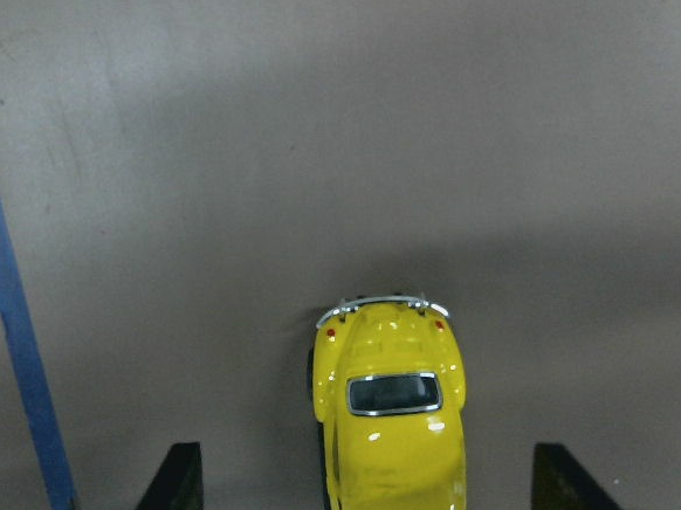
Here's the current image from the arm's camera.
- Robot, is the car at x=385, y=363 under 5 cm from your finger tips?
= Yes
